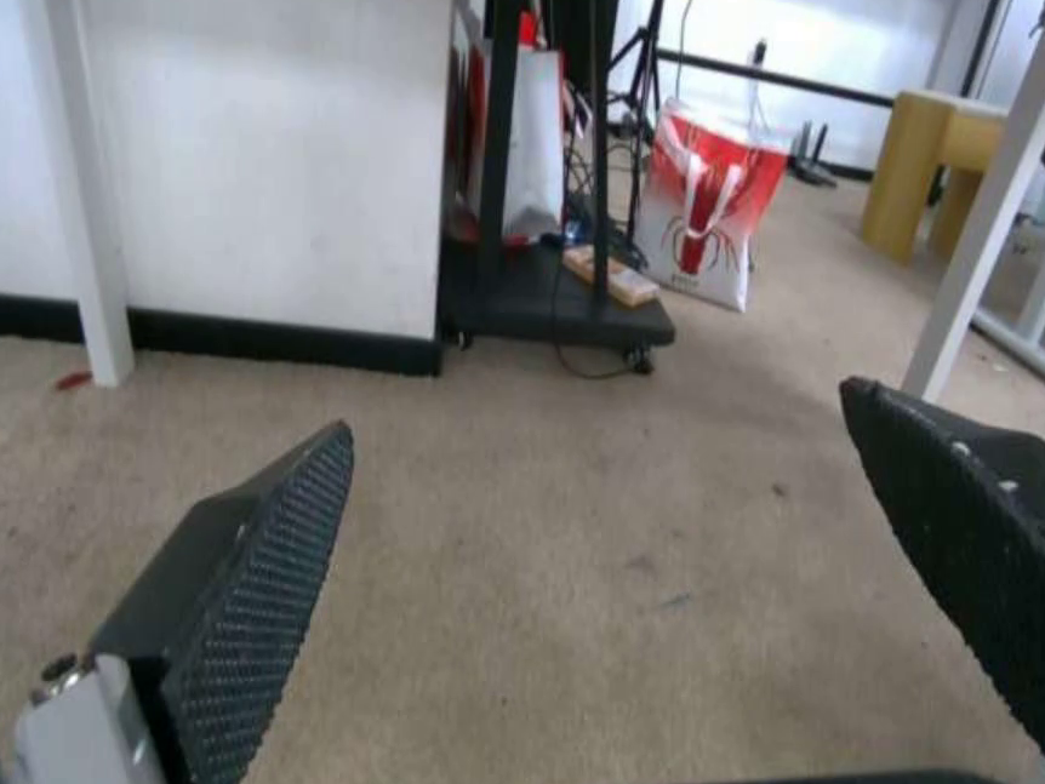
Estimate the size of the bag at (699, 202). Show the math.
True size ≈ 25.3 cm
Opposite edges: (645, 187), (759, 220)
Apparent size = sqrt((759 - 645)^2 + (220 - 187)^2) = 119 px
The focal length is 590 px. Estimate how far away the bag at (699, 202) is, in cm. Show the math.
Depth = focal length * true size / apparent size = 590 * 25.3 / 119 = 125.4 cm
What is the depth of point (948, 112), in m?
1.79
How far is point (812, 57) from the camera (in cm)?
286.5
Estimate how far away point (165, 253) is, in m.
0.81
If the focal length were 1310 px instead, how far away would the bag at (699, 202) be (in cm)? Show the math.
Depth = focal length * true size / apparent size = 1310 * 25.3 / 119 = 278.5 cm
